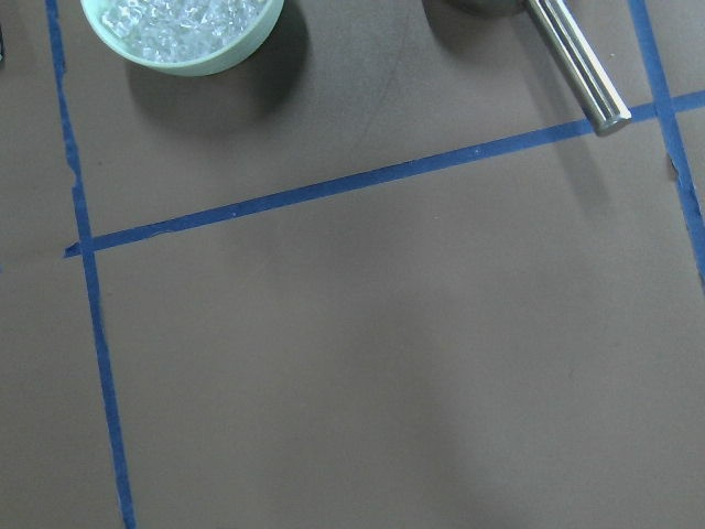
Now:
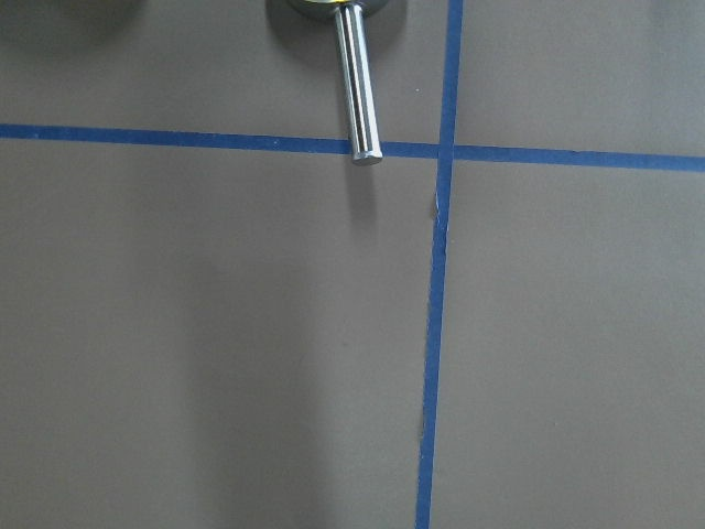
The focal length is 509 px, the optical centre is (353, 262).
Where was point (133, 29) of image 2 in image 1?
[304, 85]
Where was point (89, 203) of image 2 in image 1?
[301, 266]
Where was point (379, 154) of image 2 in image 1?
[628, 115]
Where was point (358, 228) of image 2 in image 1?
[592, 214]
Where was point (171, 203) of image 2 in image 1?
[383, 243]
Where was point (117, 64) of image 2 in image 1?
[296, 123]
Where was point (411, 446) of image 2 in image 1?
out of view
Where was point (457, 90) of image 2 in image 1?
[656, 42]
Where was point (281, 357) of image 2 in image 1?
[547, 377]
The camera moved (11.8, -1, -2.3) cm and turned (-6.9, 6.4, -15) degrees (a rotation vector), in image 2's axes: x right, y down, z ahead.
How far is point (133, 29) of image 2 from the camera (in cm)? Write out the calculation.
Same point in image 1: (304, 85)
Lens distortion: small
Corrected for the turn = (304, 85) rotated by (6.9, -6.4, 15) degrees = (302, -4)
Disparity in x = 302 - 133 = 169 px
Pixels from centre = 302 - 353 = -51 px
Depth = (focal length * move right - pixels from centre * move ahead) / disparity = (509 * 11.8 - (-51) * (-2.3)) / 169 = (6006.2 - 117.3) / 169 = 5888.9 / 169 = 34.8 cm
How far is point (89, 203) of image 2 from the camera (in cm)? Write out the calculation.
Same point in image 1: (301, 266)
Lens distortion: small
Corrected for the turn = (301, 266) rotated by (6.9, -6.4, 15) degrees = (251, 183)
Disparity in x = 251 - 89 = 162 px
Pixels from centre = 251 - 353 = -102 px
Depth = (focal length * move right - pixels from centre * move ahead) / disparity = (509 * 11.8 - (-102) * (-2.3)) / 162 = (6006.2 - 234.6) / 162 = 5771.6 / 162 = 35.6 cm
